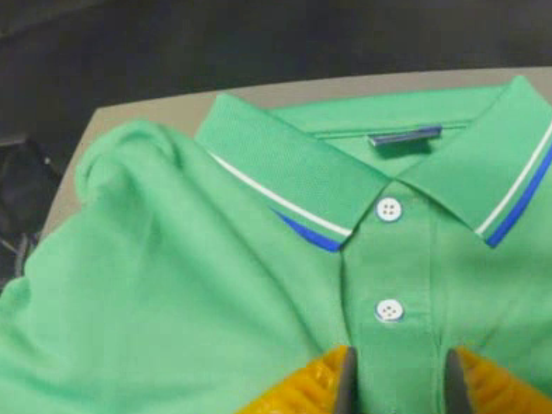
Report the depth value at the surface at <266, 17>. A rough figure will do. Roughly 22 in.
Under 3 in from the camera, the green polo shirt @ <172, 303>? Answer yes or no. No.
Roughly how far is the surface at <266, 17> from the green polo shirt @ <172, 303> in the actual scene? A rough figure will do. Roughly 21 in.
